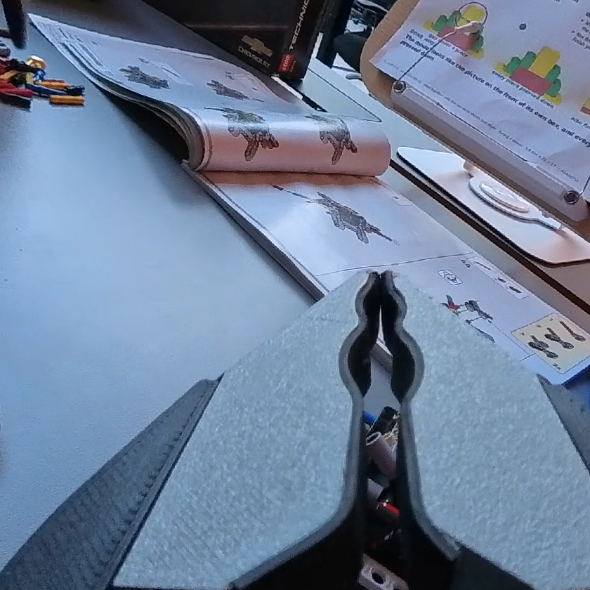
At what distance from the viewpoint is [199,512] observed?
0.074m

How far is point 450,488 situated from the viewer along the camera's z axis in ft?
0.239

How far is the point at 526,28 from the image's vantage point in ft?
1.636

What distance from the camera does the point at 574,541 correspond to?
2.49 inches

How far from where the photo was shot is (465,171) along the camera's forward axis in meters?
0.654

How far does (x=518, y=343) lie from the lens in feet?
1.156

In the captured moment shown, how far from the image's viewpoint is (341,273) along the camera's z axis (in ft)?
1.148

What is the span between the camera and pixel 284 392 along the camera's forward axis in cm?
9.4
